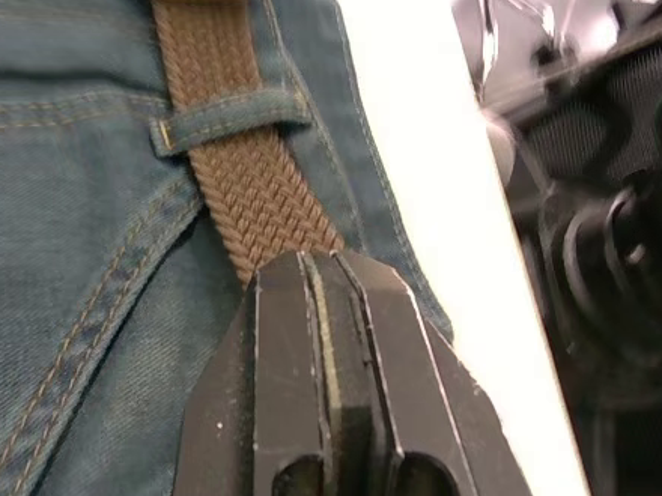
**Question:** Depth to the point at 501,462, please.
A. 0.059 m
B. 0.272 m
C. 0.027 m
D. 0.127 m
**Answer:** A.

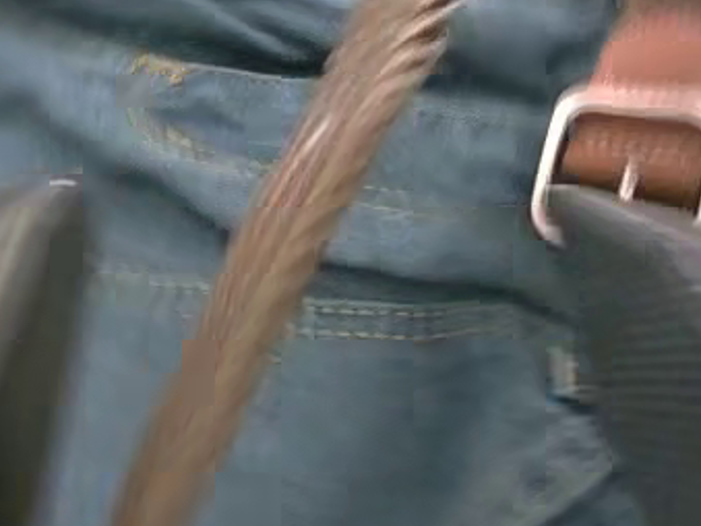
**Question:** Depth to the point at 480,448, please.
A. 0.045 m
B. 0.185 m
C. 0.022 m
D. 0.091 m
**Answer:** B.

